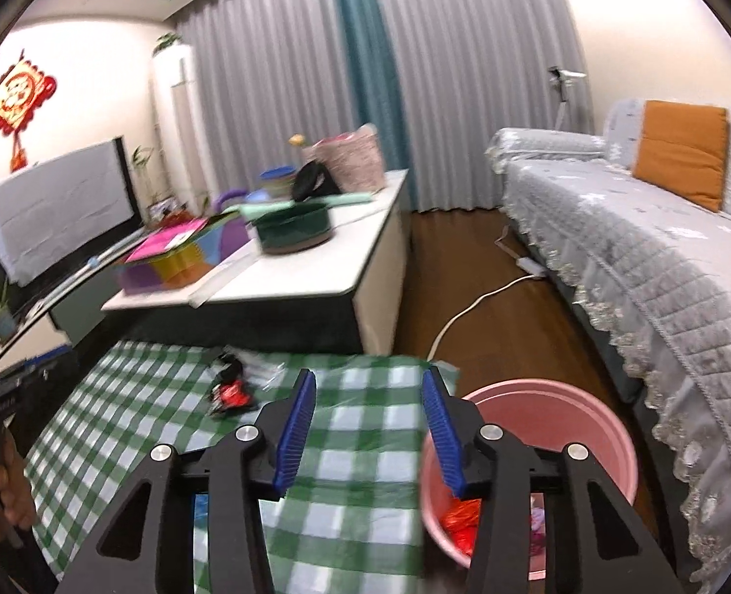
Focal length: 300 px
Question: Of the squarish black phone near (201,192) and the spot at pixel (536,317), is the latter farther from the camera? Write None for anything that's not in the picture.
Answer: None

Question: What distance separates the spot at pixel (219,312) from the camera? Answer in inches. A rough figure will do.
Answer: 16 in

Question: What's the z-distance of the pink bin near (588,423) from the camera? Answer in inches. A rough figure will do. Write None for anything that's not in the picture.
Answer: 11 in

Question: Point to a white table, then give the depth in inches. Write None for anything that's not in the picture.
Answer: (319,281), 15 in

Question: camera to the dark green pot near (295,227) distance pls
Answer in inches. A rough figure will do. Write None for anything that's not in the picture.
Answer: 19 in

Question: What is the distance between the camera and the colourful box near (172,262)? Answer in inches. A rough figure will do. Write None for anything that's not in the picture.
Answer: 17 in

